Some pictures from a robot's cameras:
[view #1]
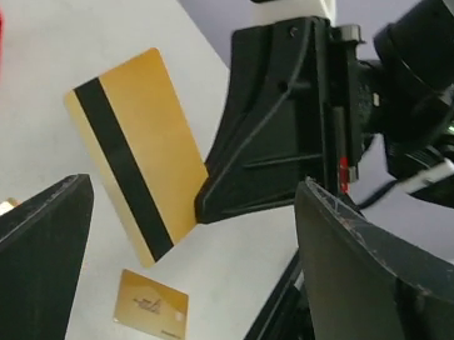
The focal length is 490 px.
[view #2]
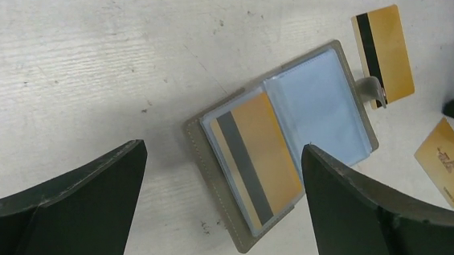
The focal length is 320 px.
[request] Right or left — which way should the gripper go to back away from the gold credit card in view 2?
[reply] left
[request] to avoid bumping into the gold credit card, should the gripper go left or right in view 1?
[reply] right
